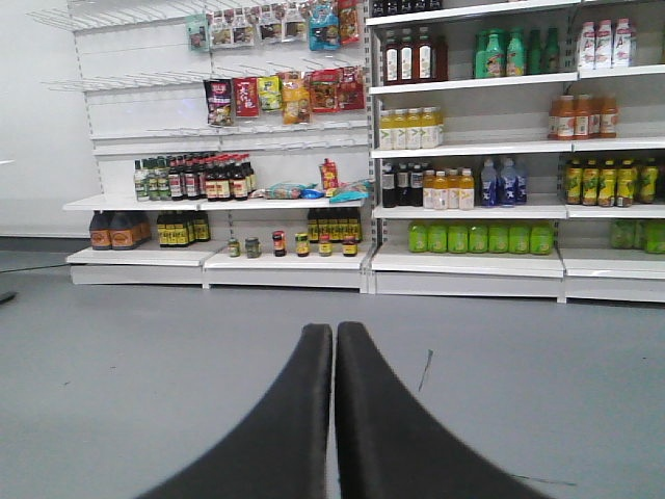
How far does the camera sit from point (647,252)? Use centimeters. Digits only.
237

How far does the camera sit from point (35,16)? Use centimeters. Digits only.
301

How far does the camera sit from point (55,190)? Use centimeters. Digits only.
338

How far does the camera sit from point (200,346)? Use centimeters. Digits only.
214

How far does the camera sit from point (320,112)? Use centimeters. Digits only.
273

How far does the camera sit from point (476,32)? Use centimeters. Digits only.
242

